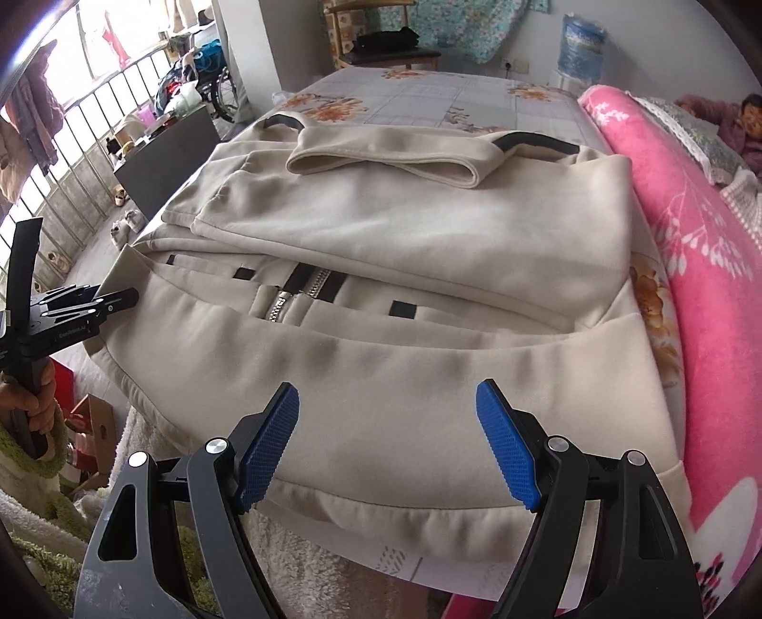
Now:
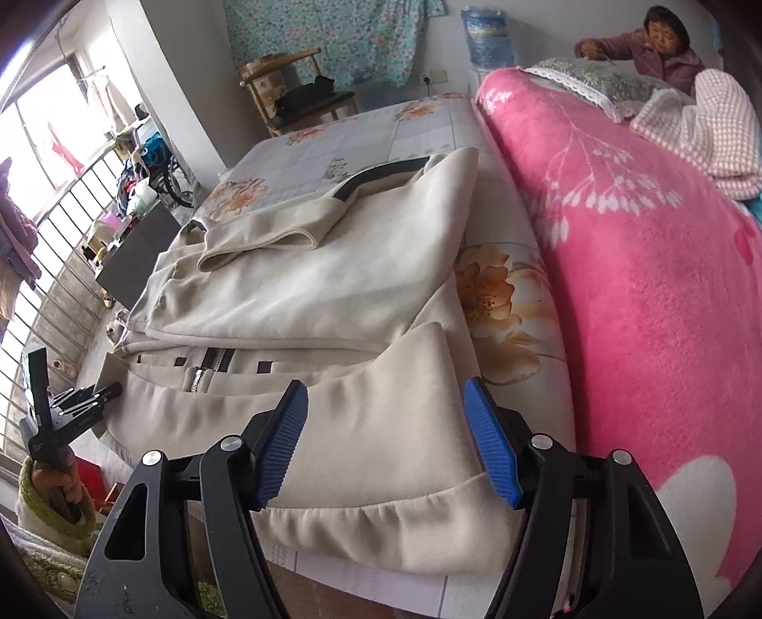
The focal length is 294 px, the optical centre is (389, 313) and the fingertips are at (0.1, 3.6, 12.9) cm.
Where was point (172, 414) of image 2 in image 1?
[234, 347]
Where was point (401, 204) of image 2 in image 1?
[562, 182]
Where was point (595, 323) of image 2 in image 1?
[702, 353]
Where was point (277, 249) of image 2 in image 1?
[412, 173]
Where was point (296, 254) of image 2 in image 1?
[440, 187]
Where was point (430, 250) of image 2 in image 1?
[616, 241]
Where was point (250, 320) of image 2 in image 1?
[395, 244]
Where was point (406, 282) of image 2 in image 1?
[602, 265]
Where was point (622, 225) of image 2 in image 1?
[726, 282]
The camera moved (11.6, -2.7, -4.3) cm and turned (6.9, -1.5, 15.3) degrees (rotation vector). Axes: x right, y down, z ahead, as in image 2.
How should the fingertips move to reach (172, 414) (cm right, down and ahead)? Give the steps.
Match in image 1: (234, 347)
Lens distortion: too large to triangulate
Estimated depth ≈ 20.0 cm
Right of the camera ≈ -19.6 cm
Down from the camera ≈ 9.1 cm
From the fingertips = (right, down, depth) − fingertips = (-19.6, 9.1, 20.0) − (0.1, 3.6, 12.9) = (-19.7, 5.5, 7.1) cm
Would closing now pinch that exact spot? no
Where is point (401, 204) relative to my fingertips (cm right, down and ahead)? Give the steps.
Match in image 1: (562, 182)
Lens distortion: too large to triangulate
Estimated depth ≈ 25.7 cm
Right of the camera ≈ 1.1 cm
Down from the camera ≈ -10.0 cm
From the fingertips = (right, down, depth) − fingertips = (1.1, -10.0, 25.7) − (0.1, 3.6, 12.9) = (1.0, -13.6, 12.8) cm
Would closing now pinch that exact spot? no
